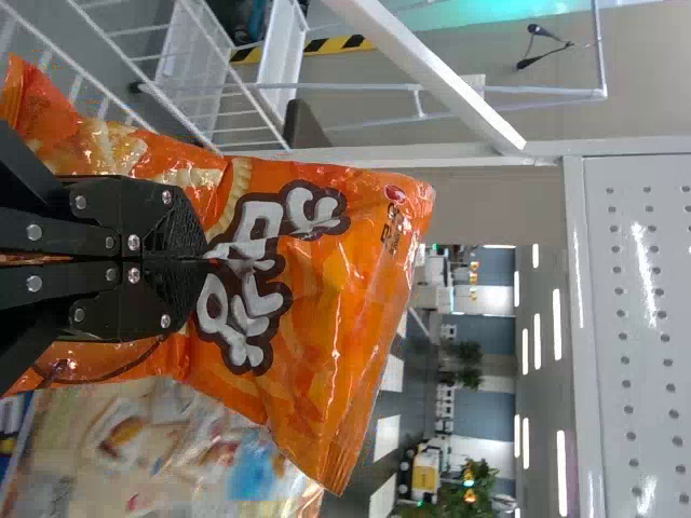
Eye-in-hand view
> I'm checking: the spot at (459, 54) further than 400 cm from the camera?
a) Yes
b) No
b) No
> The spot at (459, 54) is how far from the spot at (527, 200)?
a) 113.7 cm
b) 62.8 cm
b) 62.8 cm
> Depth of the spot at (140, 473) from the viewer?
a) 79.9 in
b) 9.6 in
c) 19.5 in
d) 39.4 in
b) 9.6 in
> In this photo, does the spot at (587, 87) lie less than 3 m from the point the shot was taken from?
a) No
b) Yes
b) Yes
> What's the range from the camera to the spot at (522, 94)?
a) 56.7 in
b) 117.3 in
a) 56.7 in
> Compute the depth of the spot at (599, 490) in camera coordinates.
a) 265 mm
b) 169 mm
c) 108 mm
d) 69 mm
a) 265 mm
